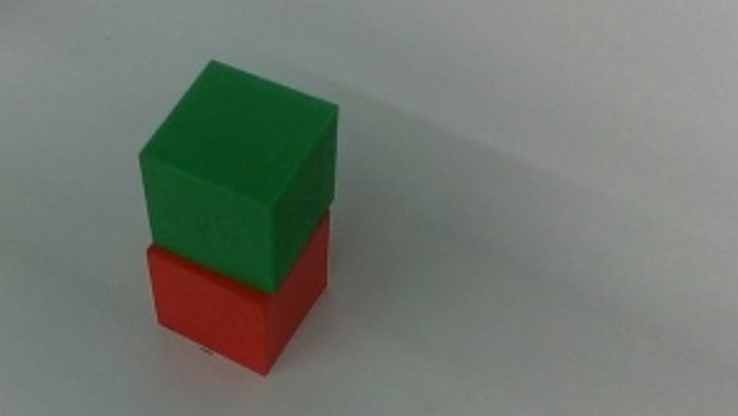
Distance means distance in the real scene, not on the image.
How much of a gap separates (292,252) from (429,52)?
18.3cm

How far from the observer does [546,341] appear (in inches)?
18.08

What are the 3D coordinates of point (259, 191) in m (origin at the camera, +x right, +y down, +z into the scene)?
(-0.034, -0.005, 0.365)

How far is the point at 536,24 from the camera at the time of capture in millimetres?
571

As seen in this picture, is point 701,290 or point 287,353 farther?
point 701,290

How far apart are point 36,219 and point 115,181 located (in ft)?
0.126

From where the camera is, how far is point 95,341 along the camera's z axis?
44.0 centimetres

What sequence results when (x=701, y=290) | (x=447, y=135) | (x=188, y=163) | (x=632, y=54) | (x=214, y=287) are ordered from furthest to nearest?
(x=632, y=54) → (x=447, y=135) → (x=701, y=290) → (x=214, y=287) → (x=188, y=163)

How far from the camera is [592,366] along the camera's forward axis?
454mm

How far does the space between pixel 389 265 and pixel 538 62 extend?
5.46 inches

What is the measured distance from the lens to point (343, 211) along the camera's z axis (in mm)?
491

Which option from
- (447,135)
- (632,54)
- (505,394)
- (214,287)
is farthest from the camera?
(632,54)

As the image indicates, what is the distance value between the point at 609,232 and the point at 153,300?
19.2 centimetres

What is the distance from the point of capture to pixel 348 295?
46.5cm

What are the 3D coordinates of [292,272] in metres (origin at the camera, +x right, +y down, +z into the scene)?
(-0.027, 0.023, 0.414)

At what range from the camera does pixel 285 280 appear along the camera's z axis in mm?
407

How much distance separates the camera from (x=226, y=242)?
387 mm

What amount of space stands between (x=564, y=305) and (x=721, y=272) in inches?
2.59

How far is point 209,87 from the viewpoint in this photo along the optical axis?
15.33 inches

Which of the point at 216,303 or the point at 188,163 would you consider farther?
the point at 216,303

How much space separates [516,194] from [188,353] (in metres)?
0.158

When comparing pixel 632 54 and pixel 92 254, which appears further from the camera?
pixel 632 54

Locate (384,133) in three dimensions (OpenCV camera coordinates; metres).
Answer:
(0.006, -0.033, 0.520)
